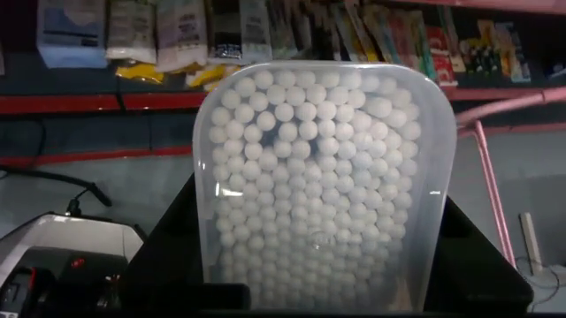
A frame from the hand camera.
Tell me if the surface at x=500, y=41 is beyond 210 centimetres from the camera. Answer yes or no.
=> no
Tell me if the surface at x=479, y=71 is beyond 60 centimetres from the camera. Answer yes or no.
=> yes
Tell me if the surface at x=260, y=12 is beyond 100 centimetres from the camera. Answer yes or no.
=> no
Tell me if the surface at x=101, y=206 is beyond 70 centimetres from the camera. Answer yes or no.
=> yes
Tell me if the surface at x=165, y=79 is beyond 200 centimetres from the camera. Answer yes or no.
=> no
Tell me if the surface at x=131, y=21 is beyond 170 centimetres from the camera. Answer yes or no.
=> no
